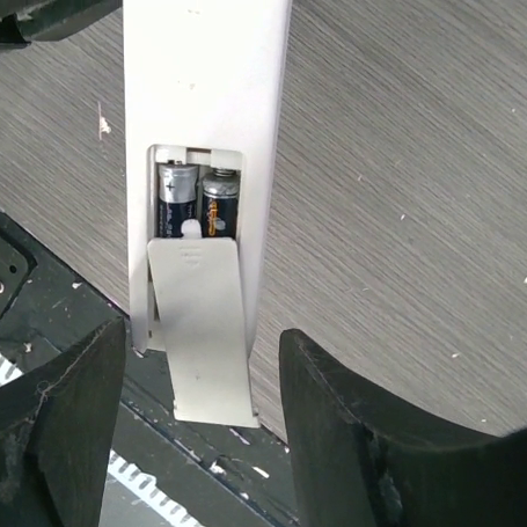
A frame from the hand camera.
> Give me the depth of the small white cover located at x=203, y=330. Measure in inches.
5.5 inches.
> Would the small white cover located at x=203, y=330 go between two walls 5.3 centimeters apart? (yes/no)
Yes.
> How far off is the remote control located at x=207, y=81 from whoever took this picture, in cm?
11.1 centimeters.
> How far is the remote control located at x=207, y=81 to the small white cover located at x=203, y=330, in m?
0.064 meters.
